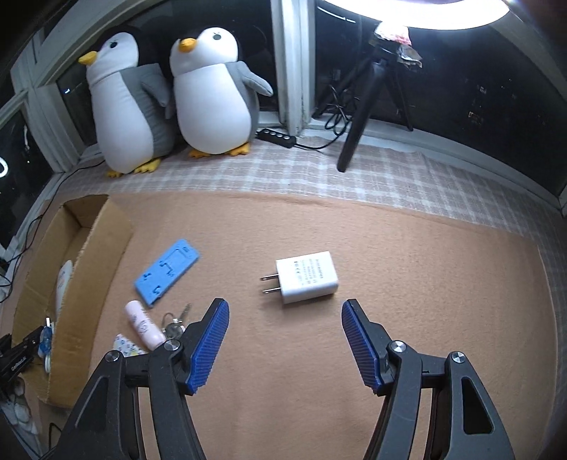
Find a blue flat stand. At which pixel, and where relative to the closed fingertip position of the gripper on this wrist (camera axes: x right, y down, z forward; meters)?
(167, 271), offset (-0.121, -0.011, 0.071)

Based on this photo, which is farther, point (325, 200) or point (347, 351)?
point (325, 200)

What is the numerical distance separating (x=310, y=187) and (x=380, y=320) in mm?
172

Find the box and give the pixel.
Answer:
(89, 283)

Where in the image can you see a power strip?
(276, 136)

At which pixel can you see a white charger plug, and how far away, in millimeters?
(305,278), 172 millimeters

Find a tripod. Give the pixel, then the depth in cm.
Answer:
(358, 117), 22.6 cm

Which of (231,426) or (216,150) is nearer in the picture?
(231,426)

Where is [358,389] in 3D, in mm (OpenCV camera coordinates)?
(59, 114, 141)

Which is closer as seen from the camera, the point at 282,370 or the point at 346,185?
the point at 282,370

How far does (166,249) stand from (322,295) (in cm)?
17.4

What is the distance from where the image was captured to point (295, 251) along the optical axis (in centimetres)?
21.2

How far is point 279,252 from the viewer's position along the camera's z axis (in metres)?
0.213

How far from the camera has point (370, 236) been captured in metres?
0.217

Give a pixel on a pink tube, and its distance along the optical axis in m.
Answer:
(144,329), 0.155 m

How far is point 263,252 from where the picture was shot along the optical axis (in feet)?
0.701

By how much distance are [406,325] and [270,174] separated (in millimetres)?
238

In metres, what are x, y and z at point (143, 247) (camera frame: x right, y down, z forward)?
(-0.170, 0.001, 0.225)

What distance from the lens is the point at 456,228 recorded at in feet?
0.710

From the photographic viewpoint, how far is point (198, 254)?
0.707 ft

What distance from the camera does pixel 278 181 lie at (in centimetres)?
27.1

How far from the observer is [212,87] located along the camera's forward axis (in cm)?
21.6

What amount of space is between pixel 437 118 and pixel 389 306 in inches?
14.28
